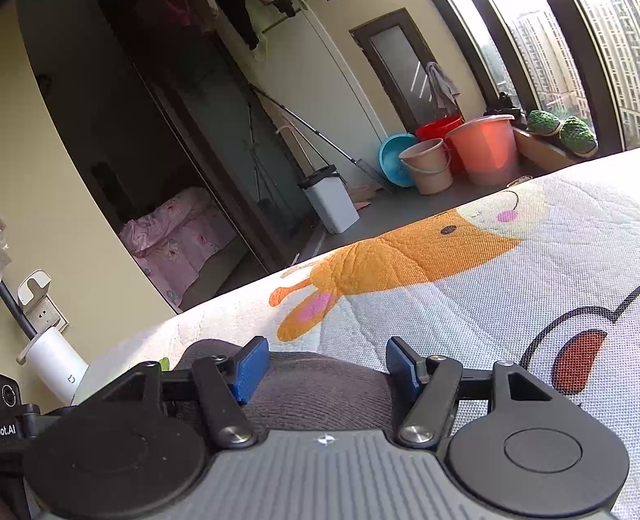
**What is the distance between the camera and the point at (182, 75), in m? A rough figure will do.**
1.43

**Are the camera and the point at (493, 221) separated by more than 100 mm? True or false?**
True.

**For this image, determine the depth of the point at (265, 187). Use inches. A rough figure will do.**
87

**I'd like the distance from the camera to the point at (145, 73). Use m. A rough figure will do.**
1.22

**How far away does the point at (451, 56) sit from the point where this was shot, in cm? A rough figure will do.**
163

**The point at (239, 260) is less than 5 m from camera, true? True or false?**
True.

